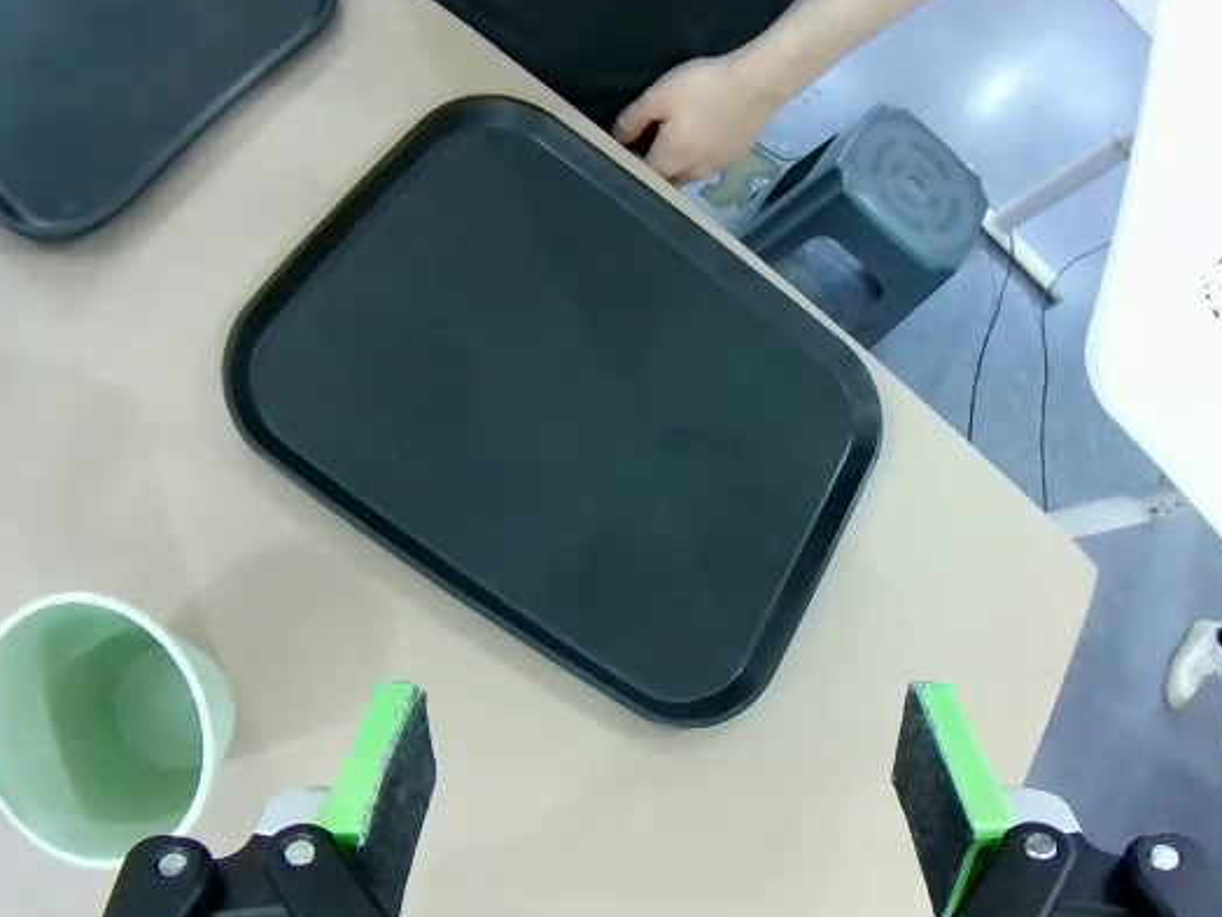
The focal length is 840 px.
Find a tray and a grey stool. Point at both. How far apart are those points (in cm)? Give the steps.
Tray: at (511, 362), depth ≈ 45.0 cm
Grey stool: at (885, 190), depth ≈ 121.9 cm
Offset across the image ≈ 51.9 cm
Depth offset = 121.9 − 45.0 = 76.9 cm
Straight-line distance = √(offset across the image² + depth offset²) = √(51.9² + 76.9²) = 92.8 cm
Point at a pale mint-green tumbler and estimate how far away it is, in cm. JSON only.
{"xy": [101, 719], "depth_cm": 29.8}
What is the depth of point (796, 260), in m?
1.349
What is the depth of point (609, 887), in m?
0.404
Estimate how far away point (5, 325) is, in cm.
33.8
